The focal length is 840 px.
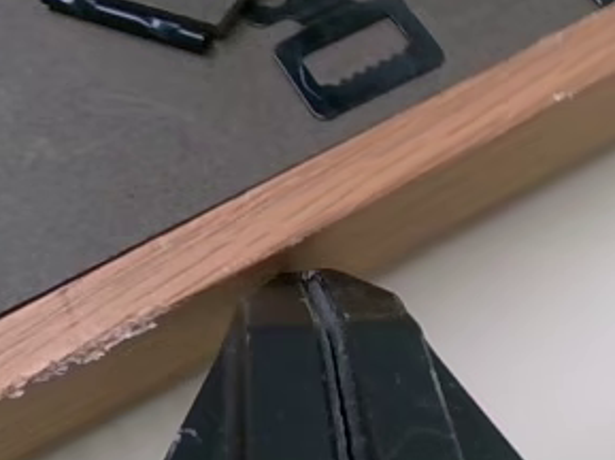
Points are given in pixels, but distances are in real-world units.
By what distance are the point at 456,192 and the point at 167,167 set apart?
0.037 meters

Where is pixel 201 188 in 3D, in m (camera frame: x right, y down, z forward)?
(-0.013, -0.005, 0.102)

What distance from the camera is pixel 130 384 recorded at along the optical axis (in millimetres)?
102

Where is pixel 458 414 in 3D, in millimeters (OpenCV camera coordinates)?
(12, 15, 70)

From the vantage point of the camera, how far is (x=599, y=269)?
0.127 metres

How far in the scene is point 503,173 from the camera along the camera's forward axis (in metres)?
0.112

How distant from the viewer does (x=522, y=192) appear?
0.430 ft

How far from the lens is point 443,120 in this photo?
0.105 metres

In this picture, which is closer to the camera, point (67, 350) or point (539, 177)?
point (67, 350)

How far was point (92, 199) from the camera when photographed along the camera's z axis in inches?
4.01

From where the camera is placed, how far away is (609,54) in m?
0.108

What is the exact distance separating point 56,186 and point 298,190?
3.1 cm

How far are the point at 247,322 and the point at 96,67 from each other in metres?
0.053

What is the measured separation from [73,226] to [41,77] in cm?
2.6

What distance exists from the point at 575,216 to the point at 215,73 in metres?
0.059

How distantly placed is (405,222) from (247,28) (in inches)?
1.36

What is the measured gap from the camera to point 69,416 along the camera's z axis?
100mm

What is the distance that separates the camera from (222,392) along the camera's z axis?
0.073m

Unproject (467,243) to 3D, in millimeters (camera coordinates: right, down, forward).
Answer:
(24, 2, 131)
